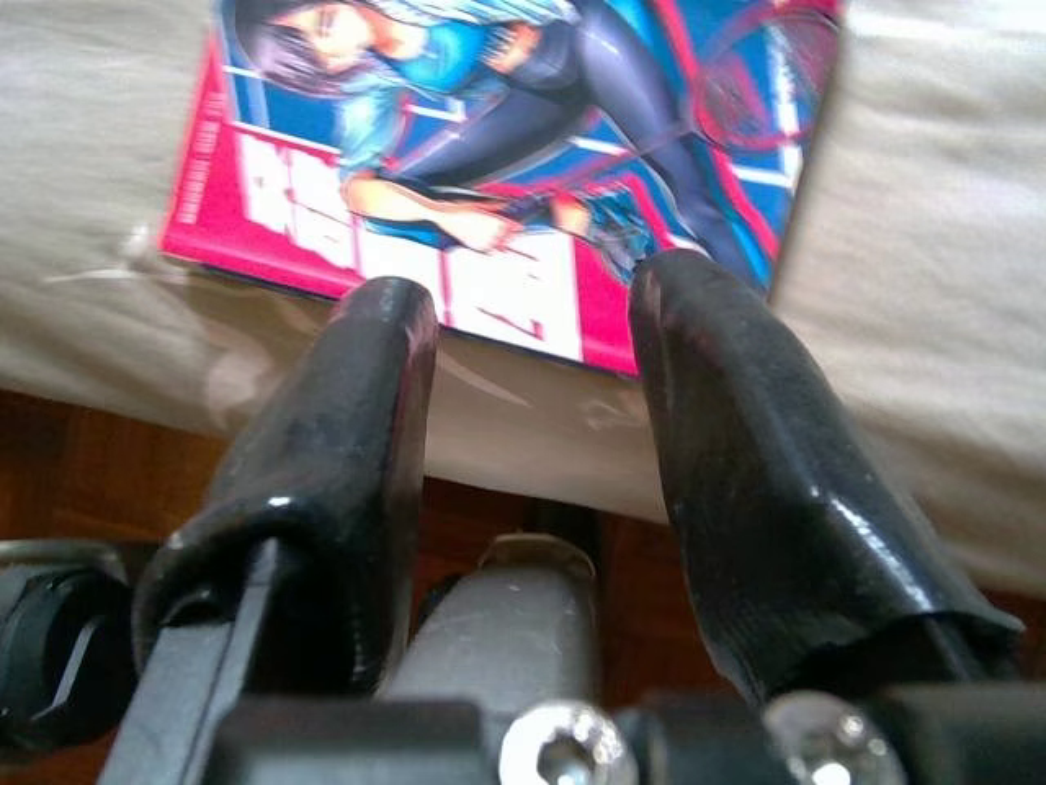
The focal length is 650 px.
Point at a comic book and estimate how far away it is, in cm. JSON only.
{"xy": [499, 154], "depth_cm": 22.3}
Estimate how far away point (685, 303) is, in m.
0.077
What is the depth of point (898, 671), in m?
0.062
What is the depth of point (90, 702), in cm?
31.6
